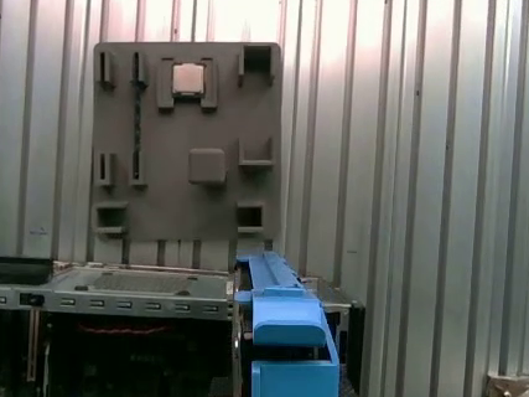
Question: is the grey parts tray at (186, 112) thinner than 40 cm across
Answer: yes

